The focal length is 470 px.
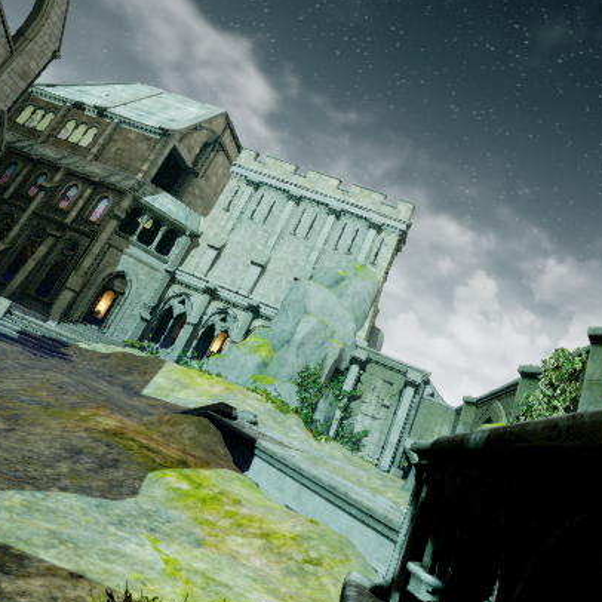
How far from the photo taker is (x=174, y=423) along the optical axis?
13505 mm

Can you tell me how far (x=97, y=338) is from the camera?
98.0ft

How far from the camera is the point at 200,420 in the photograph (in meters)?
13.7

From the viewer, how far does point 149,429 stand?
42.2 ft

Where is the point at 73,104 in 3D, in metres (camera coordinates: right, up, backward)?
(-17.14, 14.97, -35.61)

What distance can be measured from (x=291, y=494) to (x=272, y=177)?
27761 mm

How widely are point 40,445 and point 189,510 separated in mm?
3065

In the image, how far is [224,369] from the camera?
2923 cm

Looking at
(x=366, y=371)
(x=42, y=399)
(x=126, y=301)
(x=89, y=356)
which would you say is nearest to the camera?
(x=42, y=399)

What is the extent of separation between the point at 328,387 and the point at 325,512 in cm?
1938

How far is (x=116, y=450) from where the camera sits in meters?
9.80

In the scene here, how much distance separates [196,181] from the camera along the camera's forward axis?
39.0m

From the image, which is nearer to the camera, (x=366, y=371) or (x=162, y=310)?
(x=366, y=371)

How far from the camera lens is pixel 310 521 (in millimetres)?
8870

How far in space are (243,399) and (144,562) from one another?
1794 cm

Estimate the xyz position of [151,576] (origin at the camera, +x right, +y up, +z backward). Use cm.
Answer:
(-149, -275, -537)

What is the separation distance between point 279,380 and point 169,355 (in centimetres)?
783

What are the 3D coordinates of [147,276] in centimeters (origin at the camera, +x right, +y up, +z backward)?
(-1014, 184, -3248)

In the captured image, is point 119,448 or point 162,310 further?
point 162,310

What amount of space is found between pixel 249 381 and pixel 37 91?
2822cm

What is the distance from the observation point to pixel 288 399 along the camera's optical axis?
27.3m

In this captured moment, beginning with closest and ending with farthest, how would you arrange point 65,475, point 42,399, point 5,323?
point 65,475
point 42,399
point 5,323

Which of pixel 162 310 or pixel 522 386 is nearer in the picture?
pixel 522 386
